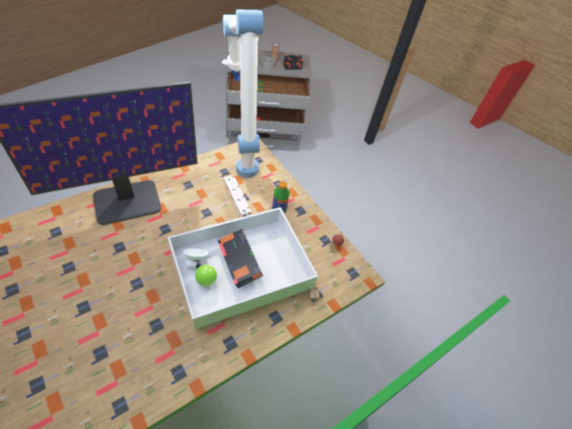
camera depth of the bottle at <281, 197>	1.4m
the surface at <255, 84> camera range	1.3m
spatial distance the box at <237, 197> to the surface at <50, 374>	0.8m
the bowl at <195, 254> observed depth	1.3m
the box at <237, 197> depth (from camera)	1.4m
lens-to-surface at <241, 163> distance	1.5m
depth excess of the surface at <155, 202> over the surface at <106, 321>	0.3m
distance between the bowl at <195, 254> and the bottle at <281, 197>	0.4m
